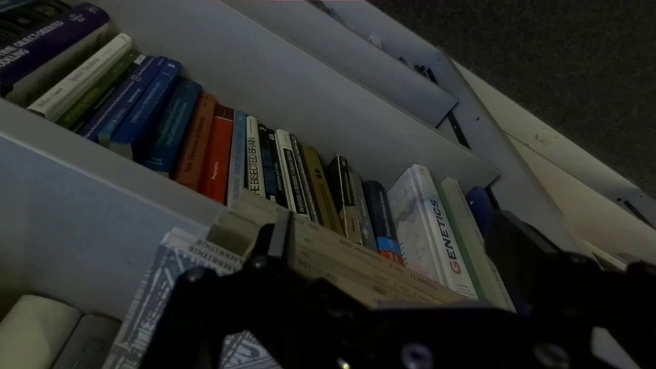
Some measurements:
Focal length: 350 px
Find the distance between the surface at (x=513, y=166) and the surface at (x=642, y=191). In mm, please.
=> About 1254mm
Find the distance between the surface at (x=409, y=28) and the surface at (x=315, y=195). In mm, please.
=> About 955mm
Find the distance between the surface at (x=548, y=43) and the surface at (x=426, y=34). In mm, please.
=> About 413mm
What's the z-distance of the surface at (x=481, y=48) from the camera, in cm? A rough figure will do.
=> About 123cm
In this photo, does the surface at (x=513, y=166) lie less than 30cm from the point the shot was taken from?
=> No
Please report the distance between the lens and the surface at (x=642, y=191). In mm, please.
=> About 1407mm
